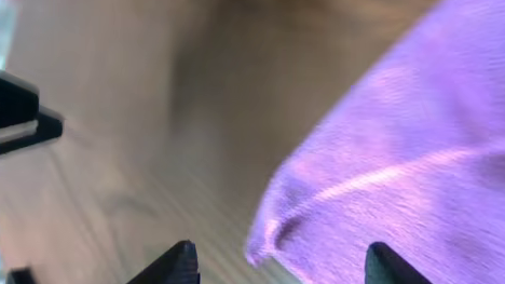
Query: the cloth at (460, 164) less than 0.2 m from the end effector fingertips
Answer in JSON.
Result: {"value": true}
